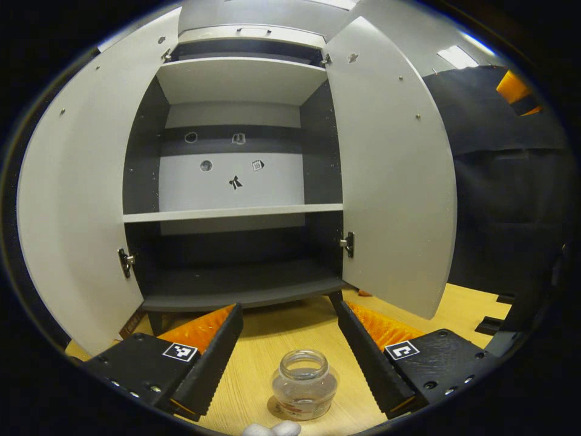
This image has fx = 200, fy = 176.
Say the depth of pixel (424, 178). In centimetres, please. Roughly is fine. Leave out the unit.
Answer: 21
What's the distance from my viewpoint to the counter located at (273, 339) (centimetres)? Roughly is fine. Leave out the unit.
Answer: 34
Work out how far pixel (259, 86) is from the camera's viewpoint. In centimetres, please. Roughly is fine. Leave out the unit.
Answer: 46
